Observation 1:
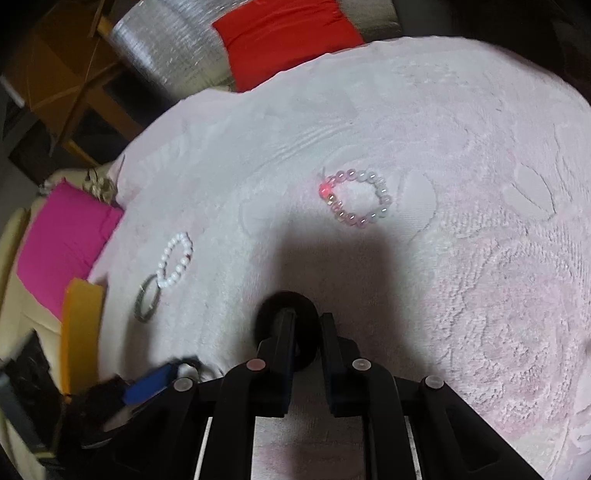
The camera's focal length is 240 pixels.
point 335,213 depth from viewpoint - 0.161 meters.
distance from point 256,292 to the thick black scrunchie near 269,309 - 0.021 meters.
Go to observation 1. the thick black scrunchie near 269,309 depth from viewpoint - 0.146 meters.
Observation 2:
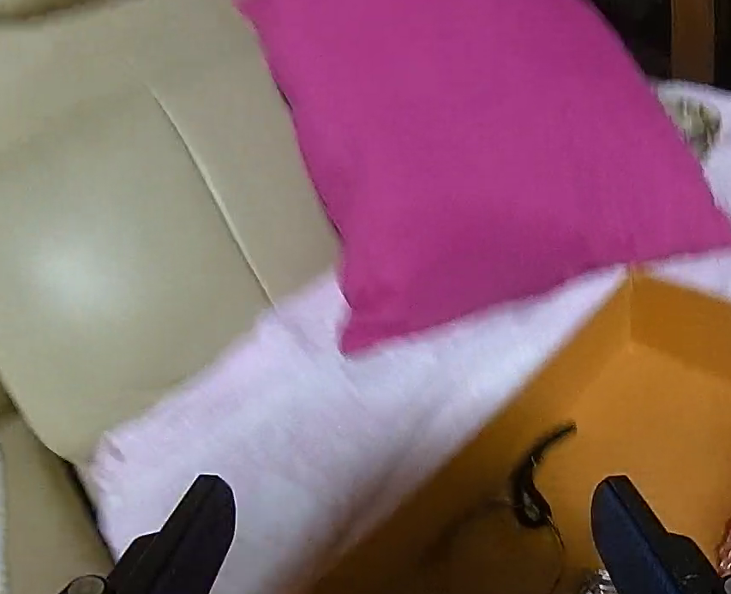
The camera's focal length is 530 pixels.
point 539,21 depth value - 0.432 meters.
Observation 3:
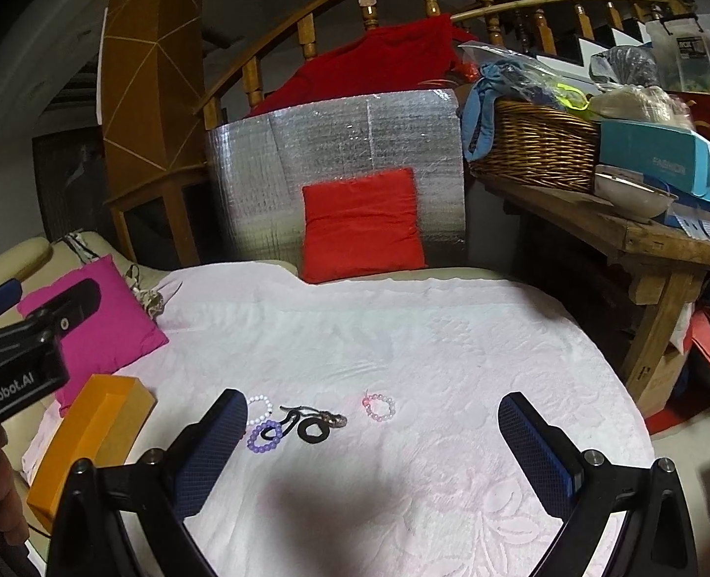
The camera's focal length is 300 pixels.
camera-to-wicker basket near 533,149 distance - 0.584 meters.
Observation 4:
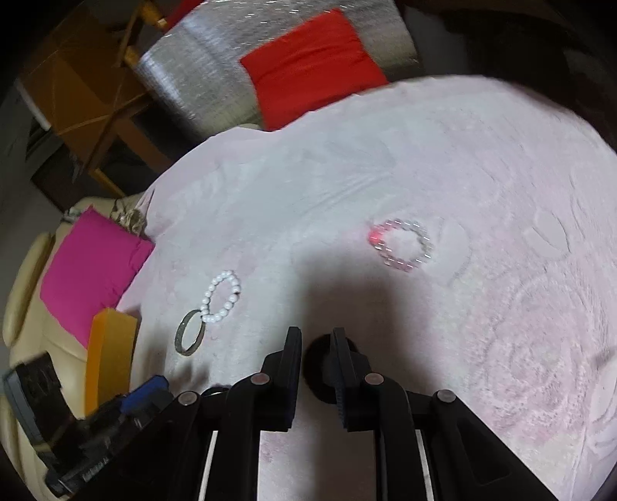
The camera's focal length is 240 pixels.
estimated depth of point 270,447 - 0.142 meters.
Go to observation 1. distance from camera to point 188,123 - 0.459 meters.
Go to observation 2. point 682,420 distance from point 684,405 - 0.012 meters.
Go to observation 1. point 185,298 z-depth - 0.200 meters.
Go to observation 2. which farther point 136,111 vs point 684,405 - Point 136,111.
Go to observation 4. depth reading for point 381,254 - 0.181 meters.
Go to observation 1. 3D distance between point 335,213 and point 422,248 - 0.064 meters.
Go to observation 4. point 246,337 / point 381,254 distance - 0.138 meters.
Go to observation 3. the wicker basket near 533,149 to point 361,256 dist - 0.609 meters.
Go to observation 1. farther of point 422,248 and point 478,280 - Point 422,248.
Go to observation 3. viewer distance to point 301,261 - 1.259 meters.
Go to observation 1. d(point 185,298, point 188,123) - 0.437 meters.
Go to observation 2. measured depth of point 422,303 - 0.377 meters.
